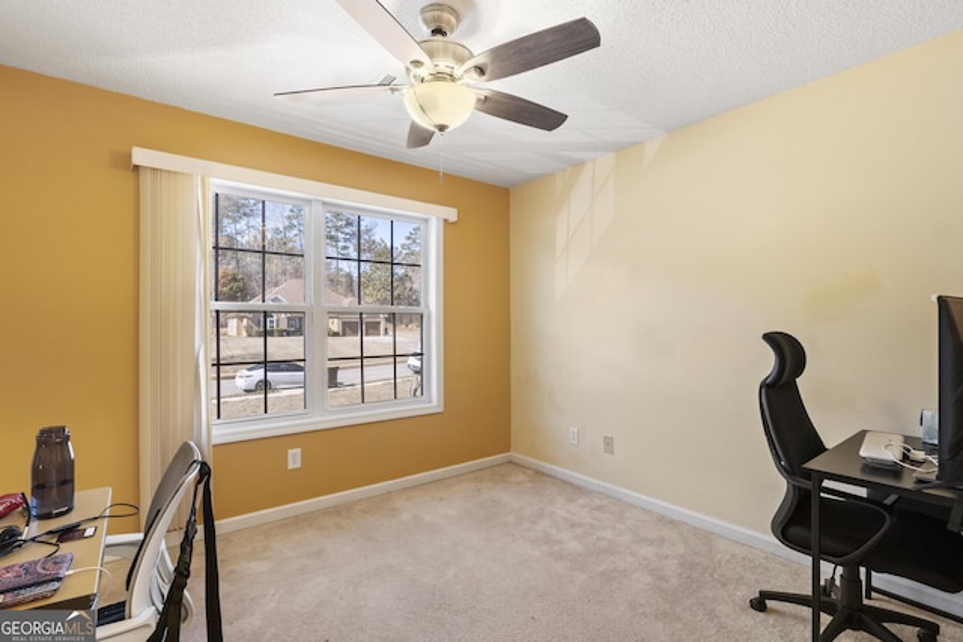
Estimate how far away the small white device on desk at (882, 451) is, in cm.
177.5
